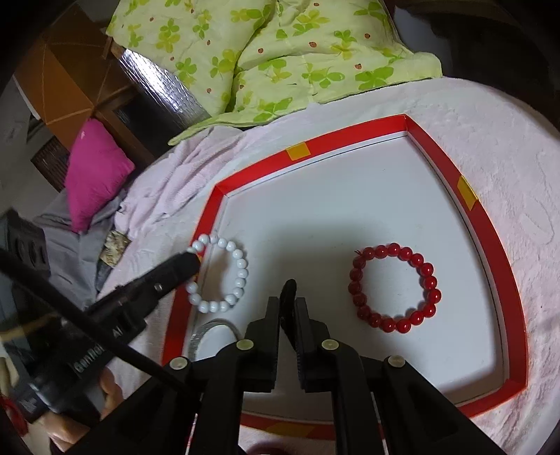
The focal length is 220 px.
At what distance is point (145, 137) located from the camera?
27.24 inches

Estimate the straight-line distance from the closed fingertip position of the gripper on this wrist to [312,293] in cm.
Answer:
3.3

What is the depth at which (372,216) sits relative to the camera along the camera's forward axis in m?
0.165

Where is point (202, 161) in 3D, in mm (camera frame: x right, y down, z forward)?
(-171, -179, 403)

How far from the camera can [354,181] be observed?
0.195 m

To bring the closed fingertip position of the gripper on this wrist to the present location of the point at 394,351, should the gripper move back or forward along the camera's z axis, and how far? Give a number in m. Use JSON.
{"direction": "back", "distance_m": 0.022}

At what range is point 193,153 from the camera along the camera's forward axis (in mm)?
419

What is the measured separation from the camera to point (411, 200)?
0.507ft

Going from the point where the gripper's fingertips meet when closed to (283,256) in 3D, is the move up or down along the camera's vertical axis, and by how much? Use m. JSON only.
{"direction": "up", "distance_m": 0.028}

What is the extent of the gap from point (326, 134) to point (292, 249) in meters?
0.141

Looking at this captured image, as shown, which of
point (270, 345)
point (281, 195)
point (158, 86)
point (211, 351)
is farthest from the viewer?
point (158, 86)

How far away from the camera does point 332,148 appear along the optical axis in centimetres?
22.9

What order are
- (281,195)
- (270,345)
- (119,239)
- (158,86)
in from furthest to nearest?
(158,86), (119,239), (281,195), (270,345)

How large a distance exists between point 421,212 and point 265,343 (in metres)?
0.149

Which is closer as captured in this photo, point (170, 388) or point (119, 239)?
point (170, 388)

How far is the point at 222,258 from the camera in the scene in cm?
22.7

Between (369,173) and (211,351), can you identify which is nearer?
(211,351)

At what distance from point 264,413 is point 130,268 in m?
0.430

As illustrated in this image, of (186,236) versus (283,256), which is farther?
(186,236)

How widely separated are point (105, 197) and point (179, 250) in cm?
58.4

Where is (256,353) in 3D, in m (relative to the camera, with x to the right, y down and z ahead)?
(-0.011, 0.040, 0.074)

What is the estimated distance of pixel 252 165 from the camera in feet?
0.851

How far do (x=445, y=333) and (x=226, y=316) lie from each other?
6.77 inches

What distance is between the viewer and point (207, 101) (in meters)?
0.588

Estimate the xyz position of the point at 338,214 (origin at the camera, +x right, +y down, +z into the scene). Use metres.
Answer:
(0.048, -0.028, 0.183)

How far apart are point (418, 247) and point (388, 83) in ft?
1.310

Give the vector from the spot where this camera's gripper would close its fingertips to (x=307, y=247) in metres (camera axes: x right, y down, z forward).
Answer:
(0.018, -0.036, 0.051)
